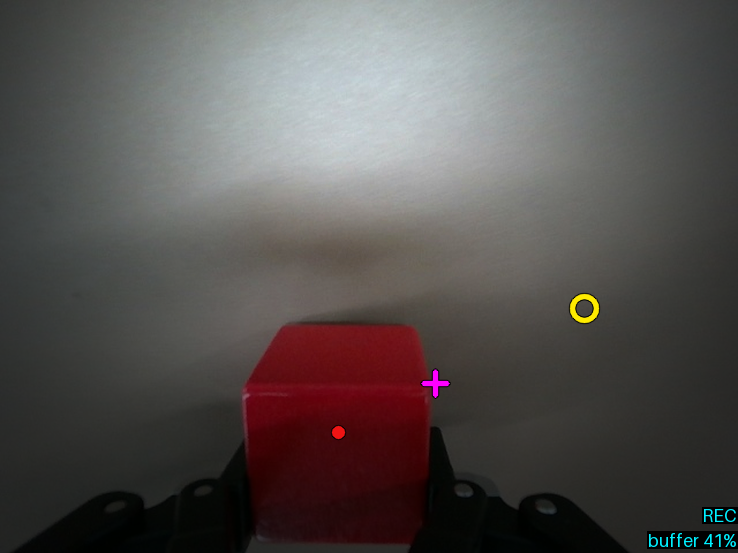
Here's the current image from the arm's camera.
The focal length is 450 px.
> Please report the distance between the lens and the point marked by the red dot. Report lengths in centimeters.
Roughly 11.9 centimeters.
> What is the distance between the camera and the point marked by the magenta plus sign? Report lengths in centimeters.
Roughly 17.2 centimeters.
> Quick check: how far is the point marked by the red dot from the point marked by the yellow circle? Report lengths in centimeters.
Roughly 10.6 centimeters.
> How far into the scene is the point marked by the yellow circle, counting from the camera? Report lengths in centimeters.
Roughly 16.8 centimeters.
